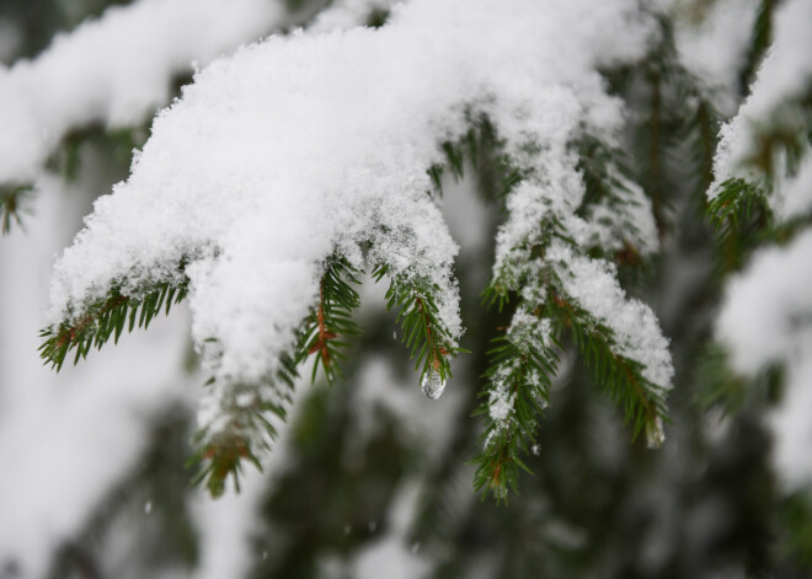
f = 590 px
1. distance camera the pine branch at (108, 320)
7.5 inches.
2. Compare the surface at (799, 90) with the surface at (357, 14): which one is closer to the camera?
The surface at (799, 90).
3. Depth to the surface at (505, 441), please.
7.1 inches.
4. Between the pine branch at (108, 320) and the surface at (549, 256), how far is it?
5.7 inches.
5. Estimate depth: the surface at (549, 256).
7.8 inches.
